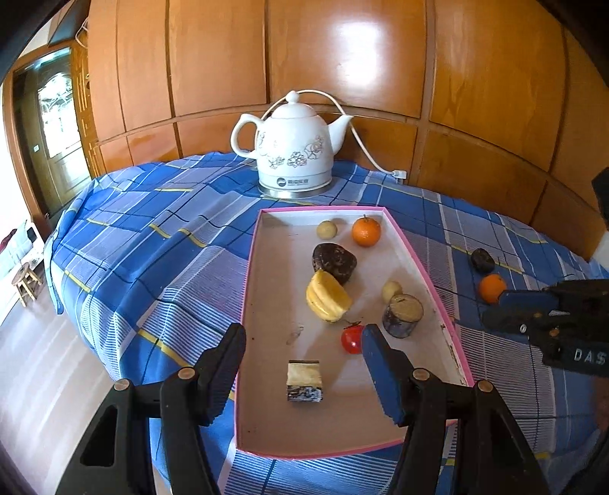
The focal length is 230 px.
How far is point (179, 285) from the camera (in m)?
0.24
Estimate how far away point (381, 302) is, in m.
0.24
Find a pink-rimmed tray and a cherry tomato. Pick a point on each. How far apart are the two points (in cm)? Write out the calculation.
Pink-rimmed tray: pixel (247, 288), depth ≈ 22.0 cm
Cherry tomato: pixel (351, 338), depth ≈ 18.4 cm
Offset in the image plane ≈ 10.1 cm
Depth offset = 22.0 − 18.4 = 3.6 cm
Distance = √(offset in the image plane² + depth offset²) = √(10.1² + 3.6²) = 10.7 cm
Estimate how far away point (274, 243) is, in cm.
30.9
